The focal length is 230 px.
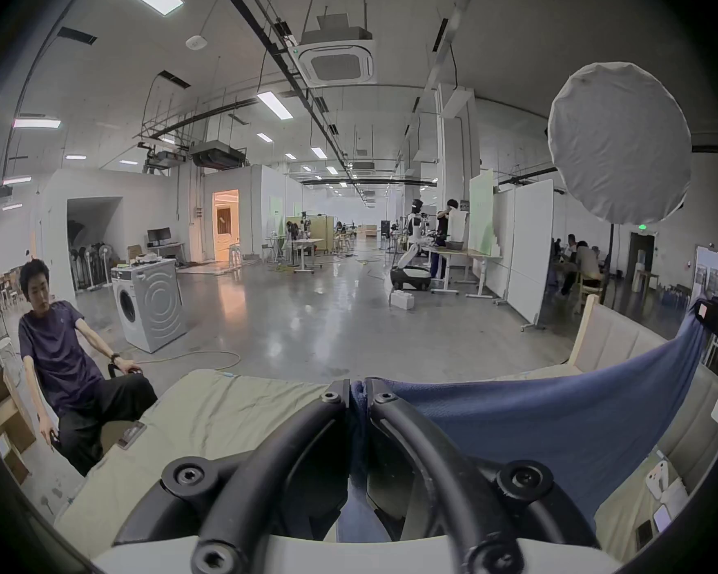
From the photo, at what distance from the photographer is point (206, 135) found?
4910 millimetres

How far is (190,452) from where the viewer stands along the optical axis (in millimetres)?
491

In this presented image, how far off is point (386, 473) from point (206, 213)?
8126 mm

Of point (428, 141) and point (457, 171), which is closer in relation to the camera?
point (457, 171)

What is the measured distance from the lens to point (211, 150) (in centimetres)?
469.3

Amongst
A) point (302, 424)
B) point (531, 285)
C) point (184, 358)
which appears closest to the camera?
point (302, 424)

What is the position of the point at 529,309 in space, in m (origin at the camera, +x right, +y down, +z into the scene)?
(2.168, 0.303, 2.453)

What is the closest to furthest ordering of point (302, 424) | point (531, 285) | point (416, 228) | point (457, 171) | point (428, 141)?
1. point (302, 424)
2. point (531, 285)
3. point (416, 228)
4. point (457, 171)
5. point (428, 141)

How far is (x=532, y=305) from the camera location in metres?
2.358

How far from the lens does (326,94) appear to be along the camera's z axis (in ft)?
15.927

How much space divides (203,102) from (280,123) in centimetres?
245.5

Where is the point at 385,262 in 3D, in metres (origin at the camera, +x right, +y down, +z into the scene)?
(0.711, -0.655, 6.122)

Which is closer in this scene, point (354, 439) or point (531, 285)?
point (354, 439)

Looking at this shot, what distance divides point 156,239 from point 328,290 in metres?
5.447

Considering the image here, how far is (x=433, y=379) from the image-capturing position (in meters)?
1.681

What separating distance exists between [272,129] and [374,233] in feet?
15.000

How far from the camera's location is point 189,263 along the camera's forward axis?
19.078 feet

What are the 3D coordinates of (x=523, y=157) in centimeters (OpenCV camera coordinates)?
(499.1, -387.7, 513.4)

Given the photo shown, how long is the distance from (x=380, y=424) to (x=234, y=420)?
874 mm

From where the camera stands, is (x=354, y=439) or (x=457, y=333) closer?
(x=354, y=439)

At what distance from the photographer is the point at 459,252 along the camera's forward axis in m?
3.523

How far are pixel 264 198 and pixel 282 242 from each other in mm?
1490

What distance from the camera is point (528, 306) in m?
2.470
